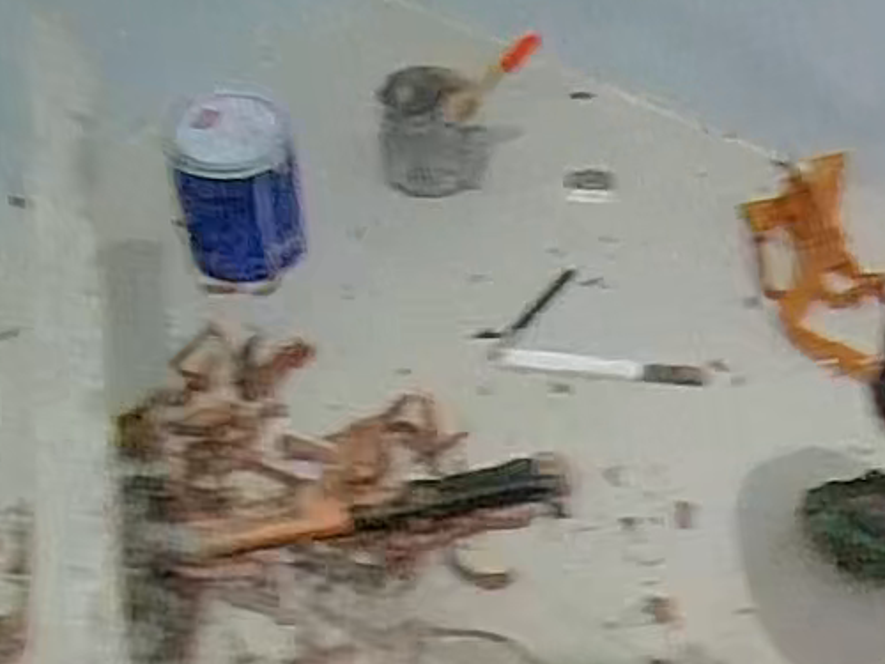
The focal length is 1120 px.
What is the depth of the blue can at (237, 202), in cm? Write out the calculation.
Edges: (221, 91), (255, 290)
Actual size parallel to the image plane: about 17.4 cm
Apparent size = sqrt((255 - 221)^2 + (290 - 91)^2) = 202 px
Depth = focal length * actual size / apparent size = 1120 * 17.4 / 202 = 96.5 cm
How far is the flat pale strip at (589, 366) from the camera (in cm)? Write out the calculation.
Edges: (495, 357), (709, 379)
Actual size parallel to the image plane: about 18.1 cm
Apparent size = sqrt((709 - 495)^2 + (379 - 357)^2) = 215 px
Depth = focal length * actual size / apparent size = 1120 * 18.1 / 215 = 94.3 cm
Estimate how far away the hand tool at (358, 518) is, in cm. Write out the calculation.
Edges: (195, 551), (566, 475)
Actual size parallel to the image plane: about 27.6 cm
Apparent size = sqrt((566 - 195)^2 + (551 - 475)^2) = 379 px
Depth = focal length * actual size / apparent size = 1120 * 27.6 / 379 = 81.6 cm
